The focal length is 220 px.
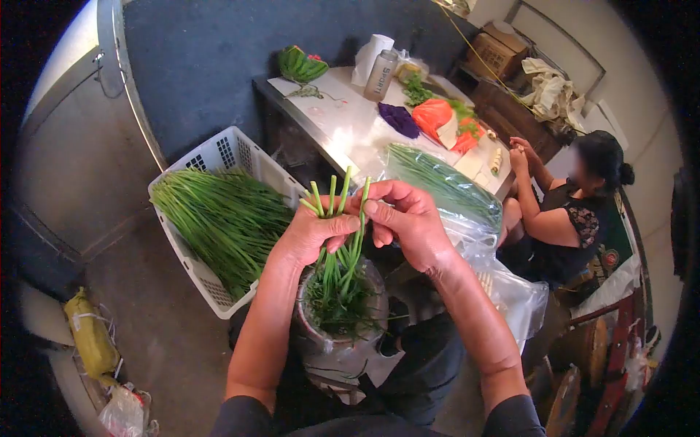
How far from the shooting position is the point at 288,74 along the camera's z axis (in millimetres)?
583

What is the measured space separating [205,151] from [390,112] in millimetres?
586

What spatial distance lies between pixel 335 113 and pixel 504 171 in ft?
2.112

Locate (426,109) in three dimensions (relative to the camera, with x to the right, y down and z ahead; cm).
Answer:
(25.0, -36.5, 61.7)

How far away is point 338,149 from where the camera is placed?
51.5cm

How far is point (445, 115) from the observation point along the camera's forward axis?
63.9cm

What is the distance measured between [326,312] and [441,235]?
0.461m

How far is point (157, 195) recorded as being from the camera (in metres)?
0.421

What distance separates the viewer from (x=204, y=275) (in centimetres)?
42.6

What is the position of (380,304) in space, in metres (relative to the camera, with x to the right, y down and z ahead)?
(0.092, 0.234, 0.619)

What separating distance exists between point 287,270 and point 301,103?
0.513m

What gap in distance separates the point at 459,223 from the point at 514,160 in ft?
1.665

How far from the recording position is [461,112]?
76.4cm

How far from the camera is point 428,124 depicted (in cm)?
61.9

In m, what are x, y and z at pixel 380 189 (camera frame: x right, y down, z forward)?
(0.036, -0.040, 0.256)

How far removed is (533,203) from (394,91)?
694 mm

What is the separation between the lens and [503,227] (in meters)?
0.680

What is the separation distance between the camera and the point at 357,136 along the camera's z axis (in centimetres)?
55.6

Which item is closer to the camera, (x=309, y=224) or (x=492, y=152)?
(x=309, y=224)
